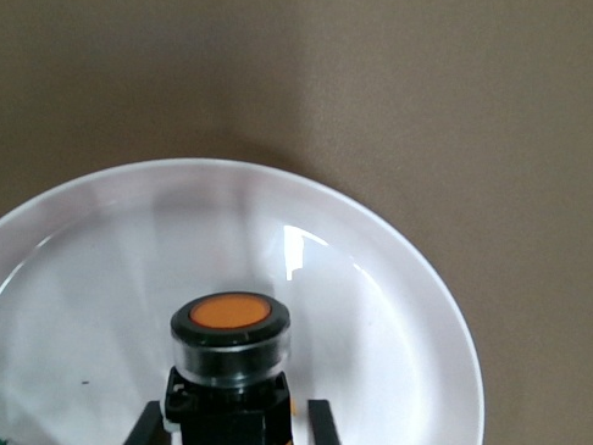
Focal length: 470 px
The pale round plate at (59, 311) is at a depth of 14.0 centimeters.
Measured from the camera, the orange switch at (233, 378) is 12.5 centimeters away.
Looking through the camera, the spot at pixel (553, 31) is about 15.6 centimeters away.
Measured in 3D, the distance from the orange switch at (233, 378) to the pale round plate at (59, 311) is 6.0 centimeters.
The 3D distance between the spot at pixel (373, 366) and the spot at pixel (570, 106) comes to 10.7 centimeters.
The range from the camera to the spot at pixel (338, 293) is 15.3 centimeters.
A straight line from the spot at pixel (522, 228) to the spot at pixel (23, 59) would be 16.7 centimeters long.
